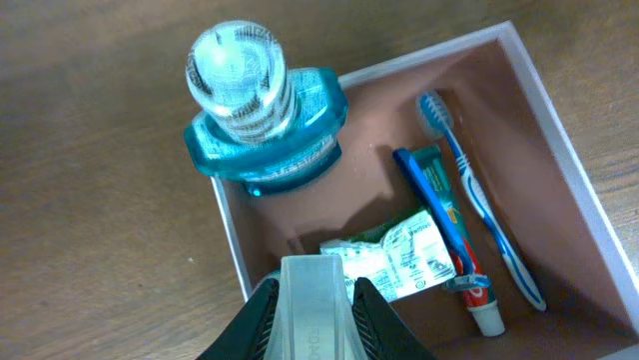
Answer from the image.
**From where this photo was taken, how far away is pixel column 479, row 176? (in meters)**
0.264

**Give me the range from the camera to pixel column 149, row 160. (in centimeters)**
28.3

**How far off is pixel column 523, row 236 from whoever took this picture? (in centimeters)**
24.0

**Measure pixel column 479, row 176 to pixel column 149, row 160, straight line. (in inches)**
11.1

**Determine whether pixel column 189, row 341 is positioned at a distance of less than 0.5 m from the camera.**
yes

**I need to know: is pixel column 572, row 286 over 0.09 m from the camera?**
yes

